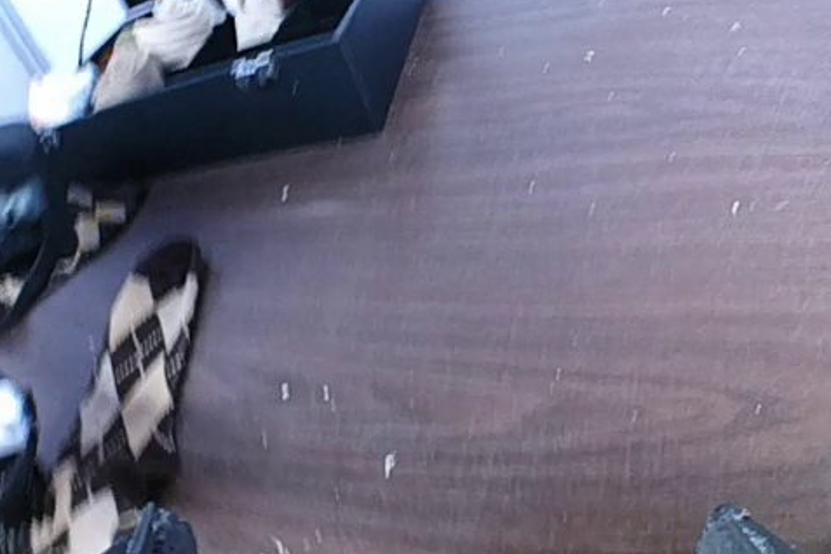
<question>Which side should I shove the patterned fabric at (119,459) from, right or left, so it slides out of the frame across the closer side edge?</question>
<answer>right</answer>
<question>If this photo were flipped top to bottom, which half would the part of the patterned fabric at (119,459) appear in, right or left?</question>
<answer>left</answer>
